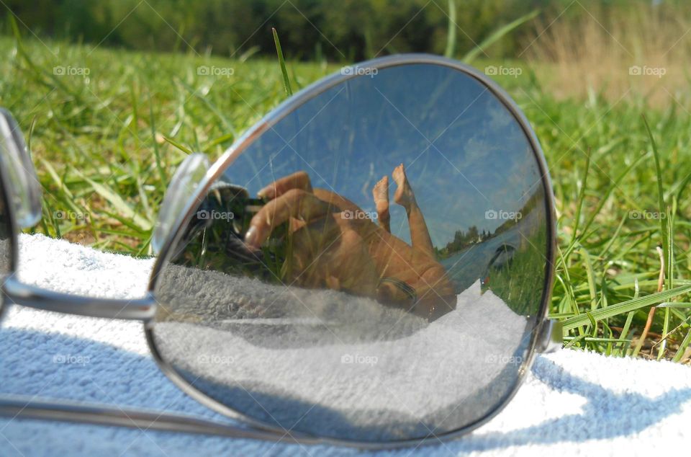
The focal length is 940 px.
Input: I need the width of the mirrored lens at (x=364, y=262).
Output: Around 58 mm
